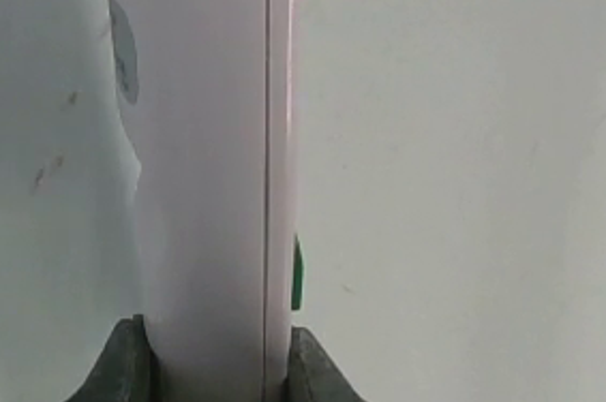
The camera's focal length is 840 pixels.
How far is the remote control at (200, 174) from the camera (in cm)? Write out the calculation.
Physical size ≈ 2.0 cm
Endpoints: (140, 174), (294, 174)
Size in pixels = 294 - 140 = 154 px
Distance = focal length · physical size / size in pixels = 840 · 2.0 / 154 = 10.9 cm
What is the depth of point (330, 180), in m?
0.230
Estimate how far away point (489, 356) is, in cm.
31.8
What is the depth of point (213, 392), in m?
0.118
